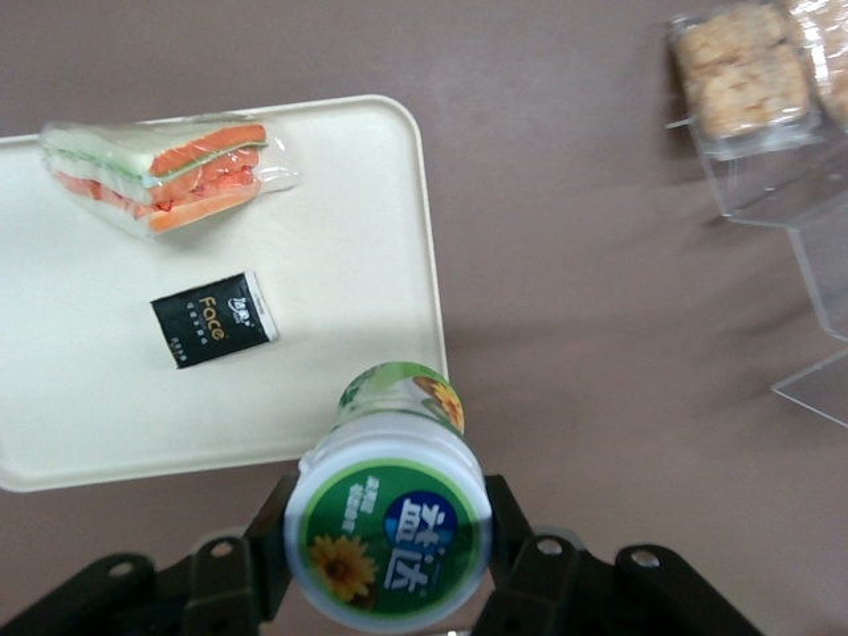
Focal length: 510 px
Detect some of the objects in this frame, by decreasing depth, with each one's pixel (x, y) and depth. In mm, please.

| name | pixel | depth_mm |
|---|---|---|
| white tray | [92, 391] | 406 |
| clear acrylic stand | [802, 191] | 393 |
| black tissue packet | [206, 322] | 367 |
| wrapped sandwich | [746, 88] | 328 |
| wrapped sandwich | [157, 178] | 282 |

